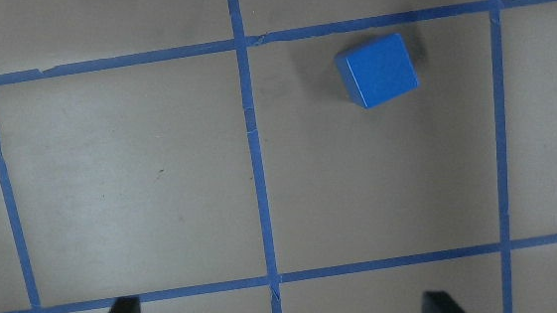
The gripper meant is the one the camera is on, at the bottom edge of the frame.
**Question:** how far is the hand from the blue block at the finger tips
(in inches)
**Answer:** 10.7 inches.

